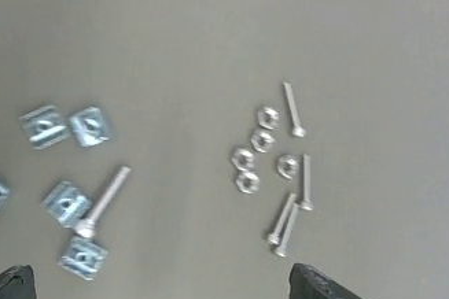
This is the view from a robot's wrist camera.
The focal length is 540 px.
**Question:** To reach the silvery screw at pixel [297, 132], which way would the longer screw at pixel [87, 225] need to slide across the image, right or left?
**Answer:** Right.

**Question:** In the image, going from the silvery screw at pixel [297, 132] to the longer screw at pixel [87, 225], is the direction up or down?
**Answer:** Down.

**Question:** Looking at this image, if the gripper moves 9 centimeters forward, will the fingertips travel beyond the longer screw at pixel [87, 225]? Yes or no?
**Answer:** No.

